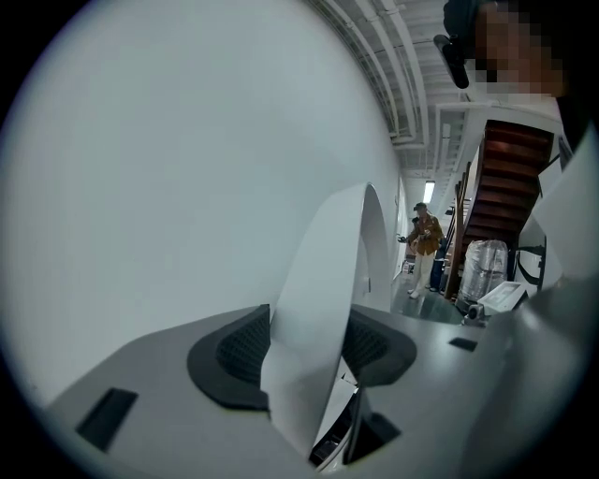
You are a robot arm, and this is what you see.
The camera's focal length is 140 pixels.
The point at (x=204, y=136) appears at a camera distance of 0.208 metres.
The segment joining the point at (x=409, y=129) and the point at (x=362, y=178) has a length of 1.568 metres.
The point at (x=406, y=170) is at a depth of 2.402 metres.
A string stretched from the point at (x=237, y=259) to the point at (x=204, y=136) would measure 0.267 metres.
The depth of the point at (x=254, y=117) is 0.270 metres.
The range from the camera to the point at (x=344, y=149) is 0.590 metres.
